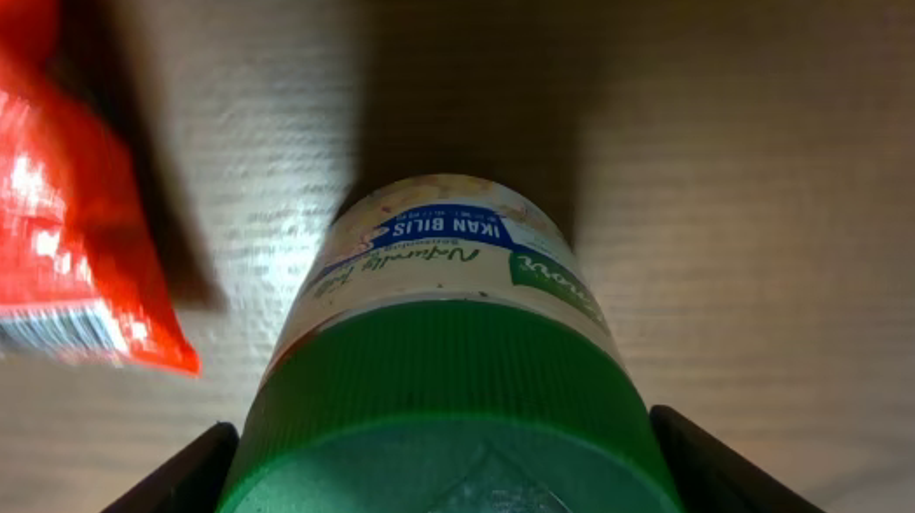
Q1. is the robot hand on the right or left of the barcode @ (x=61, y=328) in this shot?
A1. Right.

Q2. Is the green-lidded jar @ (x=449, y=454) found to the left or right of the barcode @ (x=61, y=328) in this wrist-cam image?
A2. Right.

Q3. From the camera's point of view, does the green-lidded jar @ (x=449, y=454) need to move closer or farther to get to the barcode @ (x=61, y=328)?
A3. Farther.

